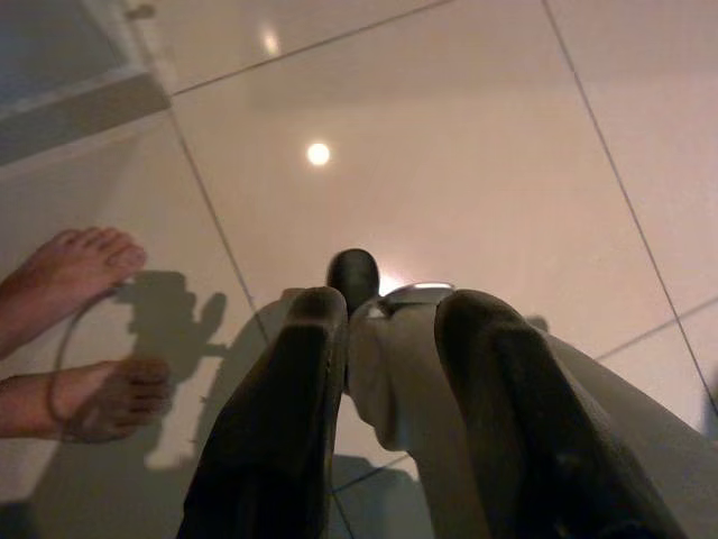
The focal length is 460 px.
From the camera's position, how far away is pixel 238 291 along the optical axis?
610 millimetres

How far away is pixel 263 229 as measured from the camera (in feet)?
2.03

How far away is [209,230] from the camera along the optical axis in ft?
1.98

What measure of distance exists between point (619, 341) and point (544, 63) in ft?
1.39

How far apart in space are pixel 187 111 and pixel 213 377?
1.153 ft

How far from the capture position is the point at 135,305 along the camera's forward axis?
1.949 feet

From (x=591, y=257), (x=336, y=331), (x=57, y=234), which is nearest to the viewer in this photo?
(x=336, y=331)

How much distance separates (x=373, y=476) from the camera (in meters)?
0.61

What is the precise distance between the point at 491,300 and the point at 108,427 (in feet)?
2.01

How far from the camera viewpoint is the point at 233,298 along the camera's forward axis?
1.998 ft

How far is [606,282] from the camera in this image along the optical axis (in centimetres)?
67.2

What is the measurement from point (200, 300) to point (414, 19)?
1.593 ft

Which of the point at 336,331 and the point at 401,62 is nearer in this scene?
the point at 336,331

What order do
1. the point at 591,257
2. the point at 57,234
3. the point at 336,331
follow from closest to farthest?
1. the point at 336,331
2. the point at 57,234
3. the point at 591,257

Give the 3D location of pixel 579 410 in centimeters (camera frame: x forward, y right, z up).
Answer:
(6.4, 3.0, -2.0)

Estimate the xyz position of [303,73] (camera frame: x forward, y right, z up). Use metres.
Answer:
(0.615, -0.080, 0.262)

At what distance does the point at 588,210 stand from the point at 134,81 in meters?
0.62

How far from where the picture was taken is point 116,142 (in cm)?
58.3

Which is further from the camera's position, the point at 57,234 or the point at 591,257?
the point at 591,257

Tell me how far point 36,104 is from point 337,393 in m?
0.58

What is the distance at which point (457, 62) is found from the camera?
648 mm

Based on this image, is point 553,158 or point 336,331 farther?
point 553,158

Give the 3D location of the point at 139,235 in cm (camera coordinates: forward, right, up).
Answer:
(59.1, -28.9, 4.3)
